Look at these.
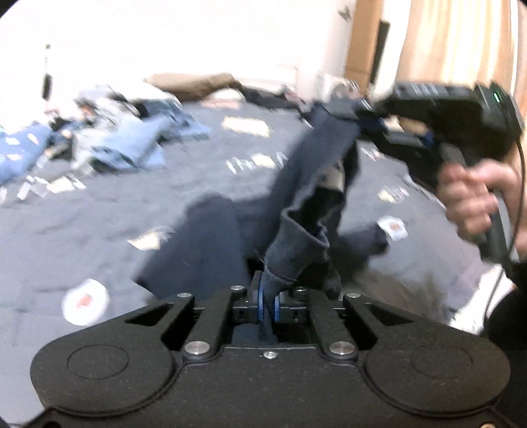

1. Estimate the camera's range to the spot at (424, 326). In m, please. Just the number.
0.06
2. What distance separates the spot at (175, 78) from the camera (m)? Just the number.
1.24
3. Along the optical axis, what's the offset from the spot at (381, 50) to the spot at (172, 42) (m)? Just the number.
-0.30
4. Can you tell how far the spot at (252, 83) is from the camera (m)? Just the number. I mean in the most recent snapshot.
1.73
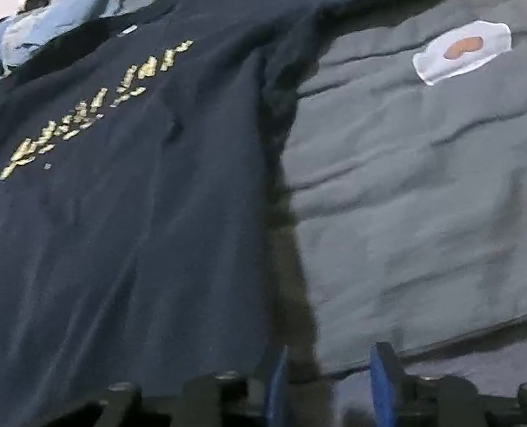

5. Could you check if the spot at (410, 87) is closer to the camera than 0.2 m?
No.
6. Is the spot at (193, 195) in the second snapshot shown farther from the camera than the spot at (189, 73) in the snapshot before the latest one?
No.
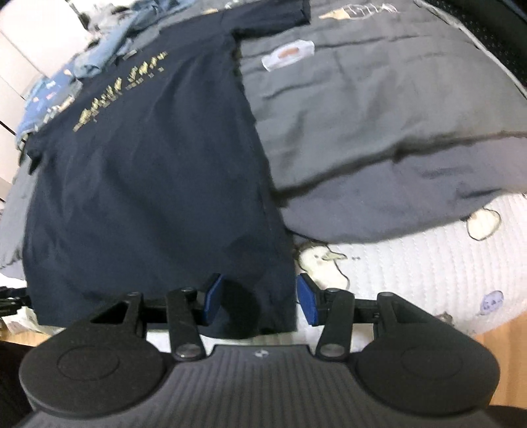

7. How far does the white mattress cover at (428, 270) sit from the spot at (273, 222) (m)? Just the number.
0.13
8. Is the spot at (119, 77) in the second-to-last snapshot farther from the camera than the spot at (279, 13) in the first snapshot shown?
No.
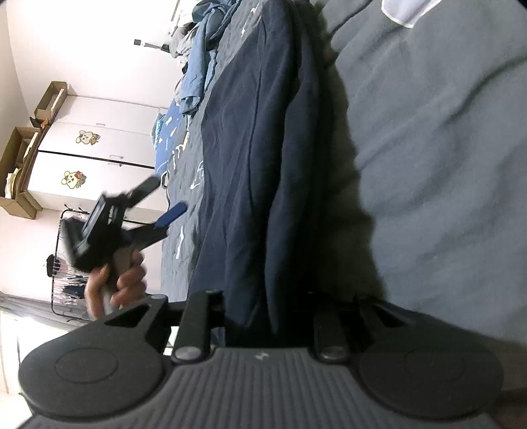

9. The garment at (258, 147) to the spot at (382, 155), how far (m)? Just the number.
0.06
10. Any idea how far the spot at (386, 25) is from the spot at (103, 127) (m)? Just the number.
2.64
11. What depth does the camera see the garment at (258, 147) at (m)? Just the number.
0.12
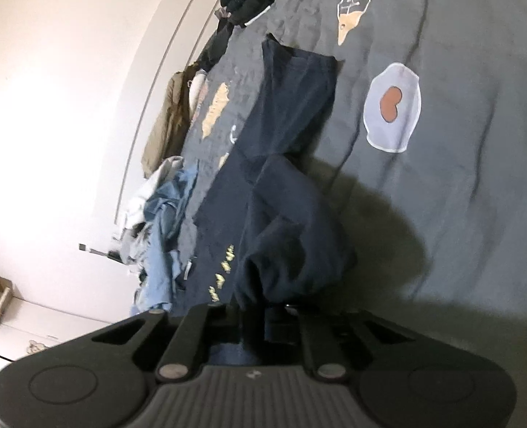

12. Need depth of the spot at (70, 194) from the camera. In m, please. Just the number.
1.61
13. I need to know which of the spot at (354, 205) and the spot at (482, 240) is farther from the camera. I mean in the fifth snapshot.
spot at (354, 205)
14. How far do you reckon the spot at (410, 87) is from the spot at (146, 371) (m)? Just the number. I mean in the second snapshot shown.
0.21
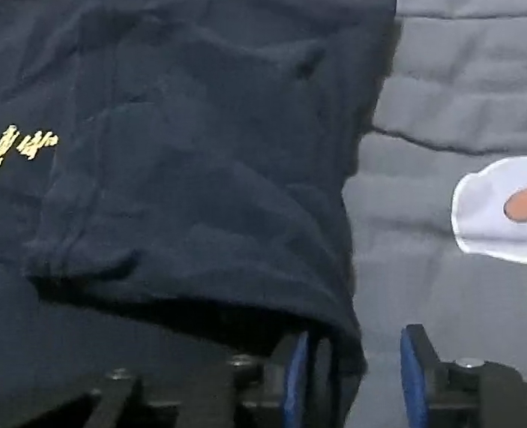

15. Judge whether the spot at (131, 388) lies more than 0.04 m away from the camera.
Yes.
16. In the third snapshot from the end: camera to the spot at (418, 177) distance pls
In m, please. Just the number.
0.08
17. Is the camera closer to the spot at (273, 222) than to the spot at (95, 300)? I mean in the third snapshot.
Yes.
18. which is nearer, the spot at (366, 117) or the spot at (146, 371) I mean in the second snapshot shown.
spot at (146, 371)
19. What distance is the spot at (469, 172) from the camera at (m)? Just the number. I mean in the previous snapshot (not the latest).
0.10
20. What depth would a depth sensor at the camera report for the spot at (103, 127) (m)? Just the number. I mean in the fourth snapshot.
1.99
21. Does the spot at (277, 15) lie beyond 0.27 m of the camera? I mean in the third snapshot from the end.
No.
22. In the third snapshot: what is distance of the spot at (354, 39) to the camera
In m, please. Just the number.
0.22
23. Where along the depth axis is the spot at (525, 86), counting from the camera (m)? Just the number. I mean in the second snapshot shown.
0.23
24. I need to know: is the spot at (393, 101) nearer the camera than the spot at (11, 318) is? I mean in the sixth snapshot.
No.
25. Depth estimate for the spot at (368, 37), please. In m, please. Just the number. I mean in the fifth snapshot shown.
0.19
